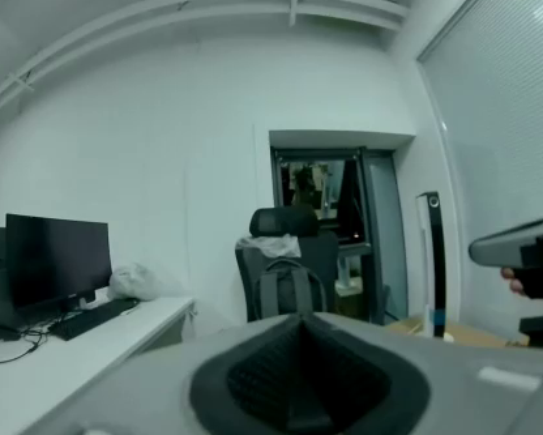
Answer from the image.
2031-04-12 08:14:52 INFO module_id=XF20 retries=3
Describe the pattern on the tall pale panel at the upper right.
Fine, thin parallel lines

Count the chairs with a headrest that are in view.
There is one chair with a headrest.

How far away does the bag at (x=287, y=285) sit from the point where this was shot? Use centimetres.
75 centimetres.

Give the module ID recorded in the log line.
XF20

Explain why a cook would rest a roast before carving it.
Resting helps the meat keep more of its juices when it is cut.

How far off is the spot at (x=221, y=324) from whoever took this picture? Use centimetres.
115 centimetres or so.

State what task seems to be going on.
Unclear; someone is holding a handheld device

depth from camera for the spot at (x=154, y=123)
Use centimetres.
The spot at (x=154, y=123) sits about 129 centimetres away.

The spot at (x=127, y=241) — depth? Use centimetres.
The depth is 122 centimetres.

